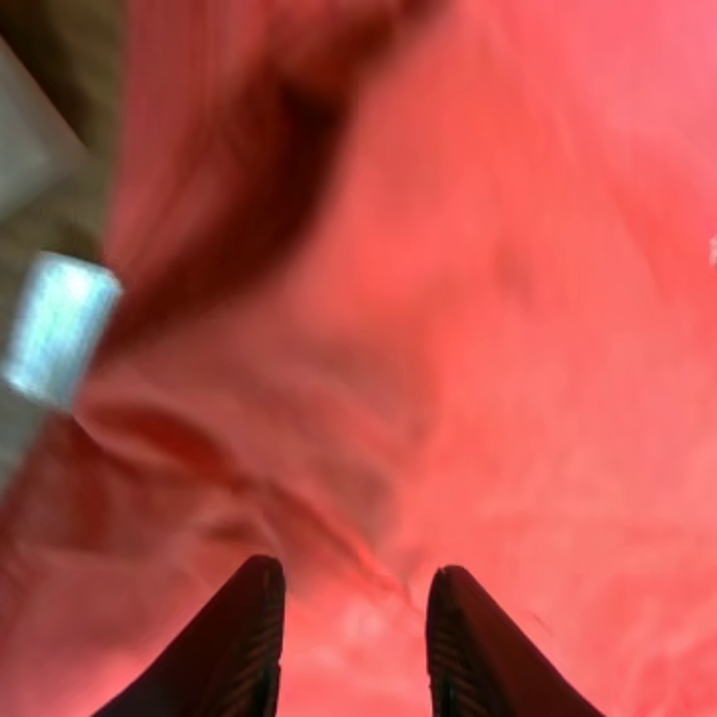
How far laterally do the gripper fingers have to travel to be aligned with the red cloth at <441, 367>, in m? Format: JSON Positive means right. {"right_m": 0.019}
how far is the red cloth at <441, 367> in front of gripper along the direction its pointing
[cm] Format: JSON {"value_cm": 6.2}
